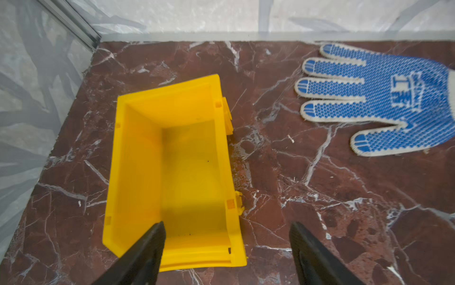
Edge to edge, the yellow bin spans 12 centimetres.
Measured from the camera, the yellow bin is 19 centimetres away.
